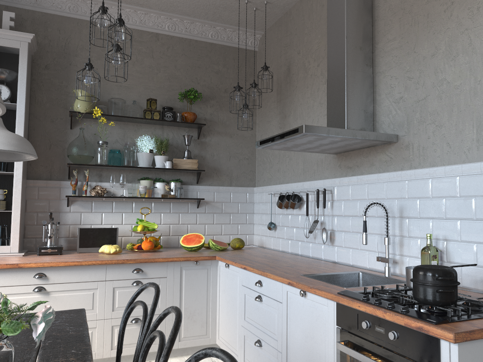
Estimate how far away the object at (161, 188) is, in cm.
432.7
